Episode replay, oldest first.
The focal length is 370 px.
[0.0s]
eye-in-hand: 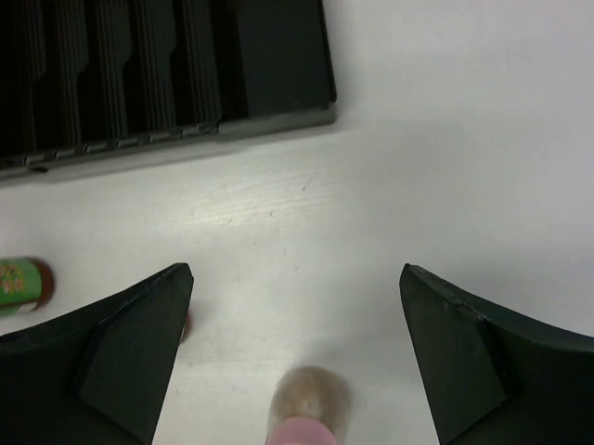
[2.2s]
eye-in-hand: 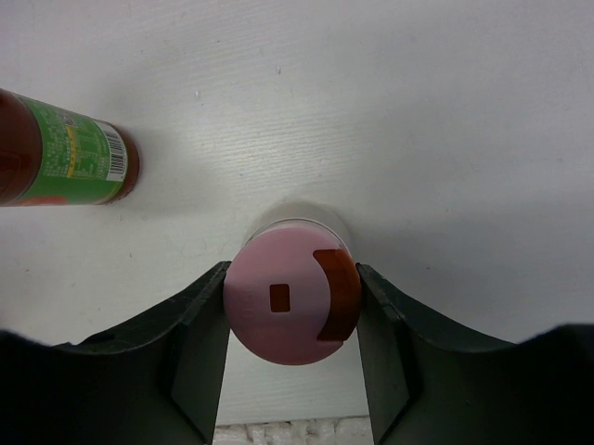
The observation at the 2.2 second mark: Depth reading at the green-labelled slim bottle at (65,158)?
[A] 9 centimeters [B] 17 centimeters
B
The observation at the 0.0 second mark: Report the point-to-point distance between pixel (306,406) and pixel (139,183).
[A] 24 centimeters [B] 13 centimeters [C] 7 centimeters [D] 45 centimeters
A
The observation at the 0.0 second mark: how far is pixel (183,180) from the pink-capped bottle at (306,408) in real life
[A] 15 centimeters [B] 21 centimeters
B
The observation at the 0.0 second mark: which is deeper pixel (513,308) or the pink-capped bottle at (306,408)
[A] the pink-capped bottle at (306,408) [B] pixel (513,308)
B
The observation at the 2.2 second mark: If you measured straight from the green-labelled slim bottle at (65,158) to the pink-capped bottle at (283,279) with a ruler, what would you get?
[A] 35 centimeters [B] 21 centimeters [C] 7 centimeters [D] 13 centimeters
D
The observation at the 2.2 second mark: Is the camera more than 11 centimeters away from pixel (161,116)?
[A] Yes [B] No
A
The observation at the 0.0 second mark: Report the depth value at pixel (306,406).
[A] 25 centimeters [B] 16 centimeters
A
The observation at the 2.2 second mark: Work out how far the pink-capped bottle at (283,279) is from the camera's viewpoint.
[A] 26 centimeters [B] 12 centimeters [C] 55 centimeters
B
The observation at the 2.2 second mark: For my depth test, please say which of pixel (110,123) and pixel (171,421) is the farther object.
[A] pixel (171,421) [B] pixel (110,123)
B
